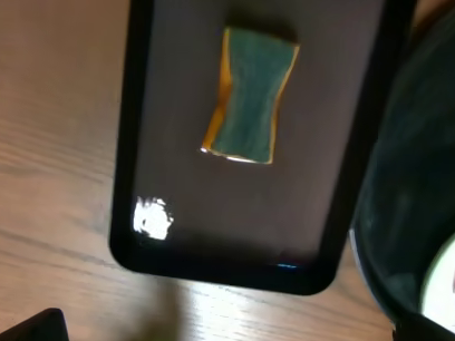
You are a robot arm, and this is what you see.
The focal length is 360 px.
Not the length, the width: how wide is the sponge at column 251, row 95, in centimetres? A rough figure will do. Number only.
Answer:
5
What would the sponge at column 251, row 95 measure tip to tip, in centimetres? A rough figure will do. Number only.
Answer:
9
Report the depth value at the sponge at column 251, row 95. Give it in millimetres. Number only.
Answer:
261
